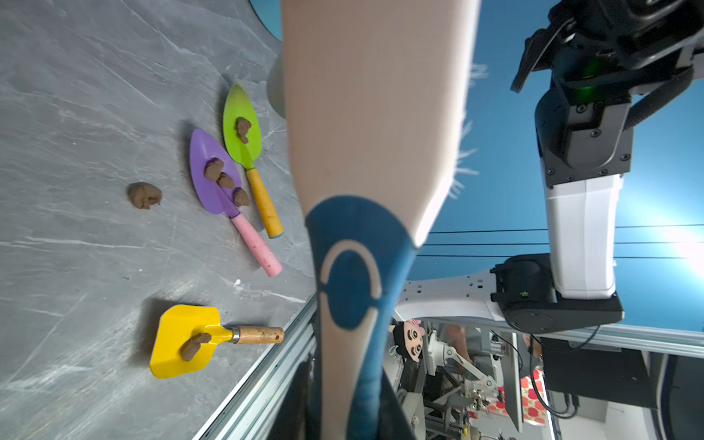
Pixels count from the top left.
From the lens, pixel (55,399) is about 21.6 cm away.
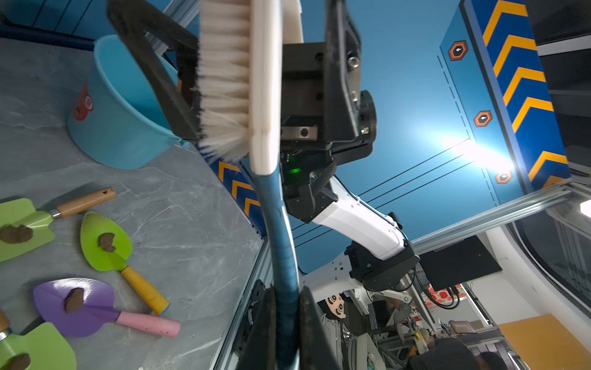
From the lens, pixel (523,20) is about 50.0 cm away.
